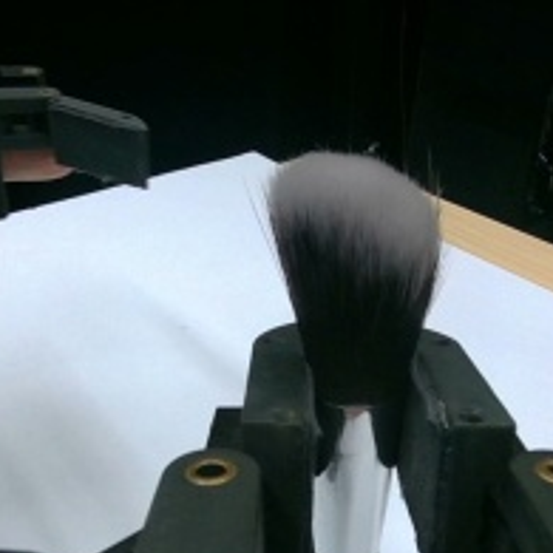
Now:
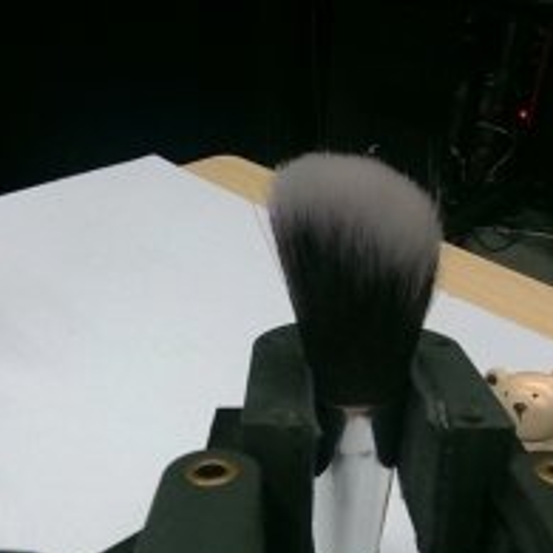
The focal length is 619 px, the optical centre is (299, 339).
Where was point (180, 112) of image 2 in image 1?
[263, 113]
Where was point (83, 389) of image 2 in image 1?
[199, 390]
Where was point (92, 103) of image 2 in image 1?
[180, 103]
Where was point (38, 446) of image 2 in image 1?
[156, 447]
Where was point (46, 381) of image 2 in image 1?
[161, 379]
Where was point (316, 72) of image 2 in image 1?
[402, 74]
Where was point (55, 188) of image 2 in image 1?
[158, 183]
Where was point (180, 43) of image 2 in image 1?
[267, 45]
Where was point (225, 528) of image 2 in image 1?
on the gripper
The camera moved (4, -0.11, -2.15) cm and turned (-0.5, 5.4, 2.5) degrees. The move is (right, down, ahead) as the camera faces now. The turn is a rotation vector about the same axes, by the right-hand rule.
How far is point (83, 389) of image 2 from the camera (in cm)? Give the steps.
Same point in image 1: (199, 390)
Lens distortion: small
Corrected for the turn = (199, 390) rotated by (0.5, -5.4, -2.5) degrees = (140, 391)
Disparity in x = 140 - 83 = 57 px
Pixels from centre = 140 - 299 = -159 px
Depth = (focal length * move right - pixels from centre * move ahead) / disparity = (619 * 4 - (-159) * (-2.15)) / 57 = (2476 - 341.85) / 57 = 2134.15 / 57 = 37.4 cm
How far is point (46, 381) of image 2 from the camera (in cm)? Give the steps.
Same point in image 1: (161, 379)
Lens distortion: small
Corrected for the turn = (161, 379) rotated by (0.5, -5.4, -2.5) degrees = (100, 382)
Disparity in x = 100 - 46 = 54 px
Pixels from centre = 100 - 299 = -199 px
Depth = (focal length * move right - pixels from centre * move ahead) / disparity = (619 * 4 - (-199) * (-2.15)) / 54 = (2476 - 427.85) / 54 = 2048.15 / 54 = 37.9 cm
